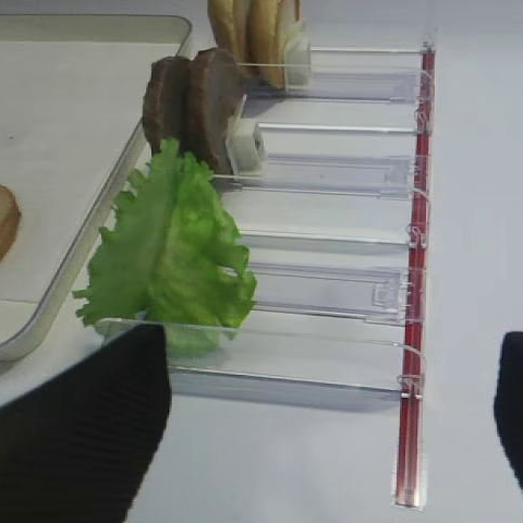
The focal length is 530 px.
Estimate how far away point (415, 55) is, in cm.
49.6
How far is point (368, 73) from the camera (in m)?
0.483
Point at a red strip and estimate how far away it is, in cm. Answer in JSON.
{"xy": [411, 405], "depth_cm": 29.5}
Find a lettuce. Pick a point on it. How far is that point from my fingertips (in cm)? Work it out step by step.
Where the fingertips would meet: at (338, 354), depth ~ 12.2 cm
Lettuce: at (171, 264), depth ~ 29.5 cm
Forward = object depth - fingertip depth = 29.5 - 12.2 = 17.3 cm
Right of the fingertips ~ -9.3 cm
Down from the fingertips ~ -1.5 cm
Straight-line distance = sqrt(forward**2 + right**2 + down**2) = sqrt(17.3**2 + (-9.3)**2 + (-1.5)**2) = 19.7 cm
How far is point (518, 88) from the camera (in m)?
0.457
